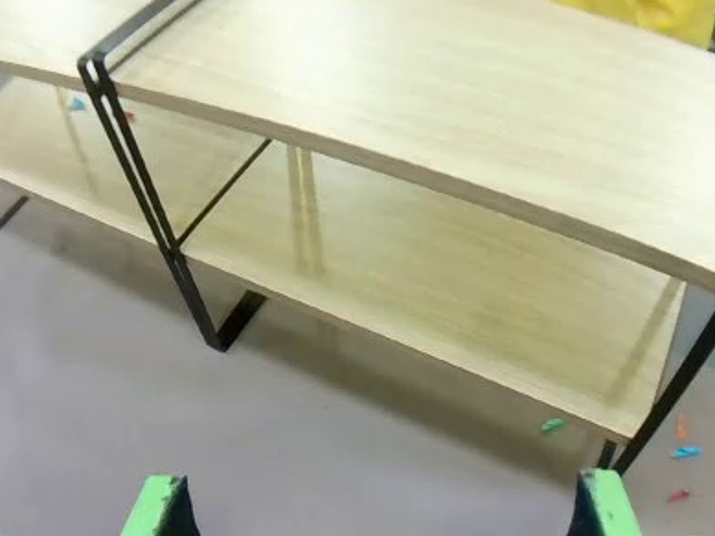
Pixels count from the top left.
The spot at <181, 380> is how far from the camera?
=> Roughly 75.5 centimeters.
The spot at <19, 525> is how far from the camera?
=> Roughly 63.7 centimeters.
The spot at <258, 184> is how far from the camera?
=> Roughly 78.8 centimeters.
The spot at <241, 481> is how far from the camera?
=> Roughly 67.0 centimeters.
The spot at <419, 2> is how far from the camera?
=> Roughly 57.2 centimeters.
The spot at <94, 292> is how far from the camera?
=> Roughly 88.2 centimeters.
